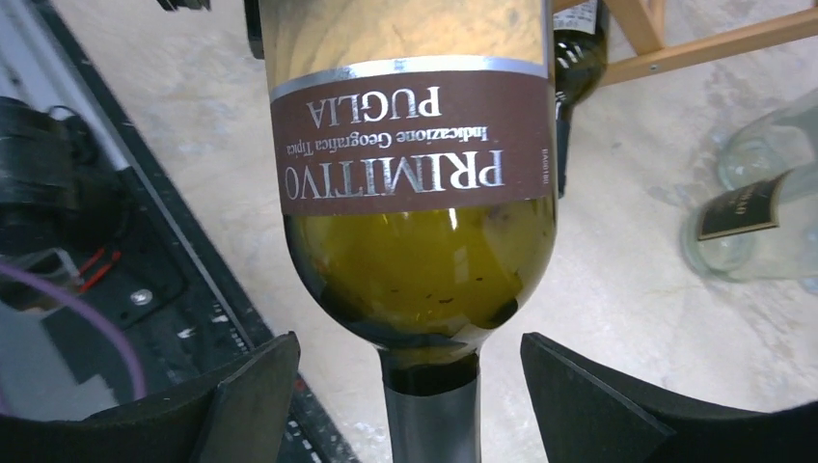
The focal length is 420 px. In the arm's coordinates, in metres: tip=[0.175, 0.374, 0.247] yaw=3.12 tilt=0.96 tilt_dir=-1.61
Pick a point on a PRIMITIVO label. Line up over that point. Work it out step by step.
PRIMITIVO label: pixel (413, 134)
Where the gripper would land: (409, 340)
Offset right in the image ≈ 0.000 m
Offset up in the image ≈ 0.041 m
Image right, in the arm's axes = (cos(yaw), sin(yaw)) = (cos(3.12), sin(3.12)) = (-1.000, 0.022)
Image up, in the arm's axes = (-sin(yaw), cos(yaw)) = (-0.022, -1.000)
Move = offset right × image right + offset up × image up = 0.000 × (-1.000, 0.022) + 0.041 × (-0.022, -1.000) = (-0.001, -0.041) m
New position = tip + move = (0.175, 0.374) + (-0.001, -0.041) = (0.174, 0.333) m
Length of the move = √((-0.001)² + (-0.041)²) = 0.041 m
Already lined up (within 0.02 m)? 0.041 ≥ 0.02, so no
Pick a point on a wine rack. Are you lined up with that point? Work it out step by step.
Wine rack: pixel (708, 47)
Where the gripper would land: (409, 340)
Offset right in the image ≈ 0.222 m
Offset up in the image ≈ 0.204 m
Image right, in the arm's axes = (cos(yaw), sin(yaw)) = (cos(3.12), sin(3.12)) = (-1.000, 0.022)
Image up, in the arm's axes = (-sin(yaw), cos(yaw)) = (-0.022, -1.000)
Move = offset right × image right + offset up × image up = 0.222 × (-1.000, 0.022) + 0.204 × (-0.022, -1.000) = (-0.226, -0.199) m
New position = tip + move = (0.175, 0.374) + (-0.226, -0.199) = (-0.051, 0.175) m
Length of the move = √((-0.226)² + (-0.199)²) = 0.301 m
Lined up (within 0.02 m)? 0.301 ≥ 0.02, so no
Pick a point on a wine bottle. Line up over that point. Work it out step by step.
Wine bottle: pixel (750, 233)
Where the gripper would land: (409, 340)
Offset right in the image ≈ 0.261 m
Offset up in the image ≈ 0.074 m
Image right, in the arm's axes = (cos(yaw), sin(yaw)) = (cos(3.12), sin(3.12)) = (-1.000, 0.022)
Image up, in the arm's axes = (-sin(yaw), cos(yaw)) = (-0.022, -1.000)
Move = offset right × image right + offset up × image up = 0.261 × (-1.000, 0.022) + 0.074 × (-0.022, -1.000) = (-0.263, -0.068) m
New position = tip + move = (0.175, 0.374) + (-0.263, -0.068) = (-0.088, 0.306) m
Length of the move = √((-0.263)² + (-0.068)²) = 0.272 m
Already lined up (within 0.02 m)? 0.272 ≥ 0.02, so no
